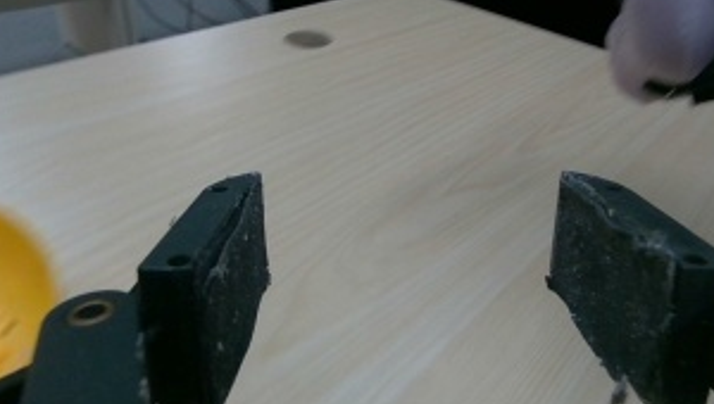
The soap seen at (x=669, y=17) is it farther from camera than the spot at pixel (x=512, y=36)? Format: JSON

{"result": false}

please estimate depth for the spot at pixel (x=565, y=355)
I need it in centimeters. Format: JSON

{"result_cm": 24.5}

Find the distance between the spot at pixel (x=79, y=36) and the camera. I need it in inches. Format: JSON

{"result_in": 69.7}

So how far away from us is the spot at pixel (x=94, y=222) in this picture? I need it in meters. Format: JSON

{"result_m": 0.293}

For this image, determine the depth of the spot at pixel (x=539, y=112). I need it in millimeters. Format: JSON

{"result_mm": 446}

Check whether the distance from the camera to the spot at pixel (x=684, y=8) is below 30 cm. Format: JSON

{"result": true}

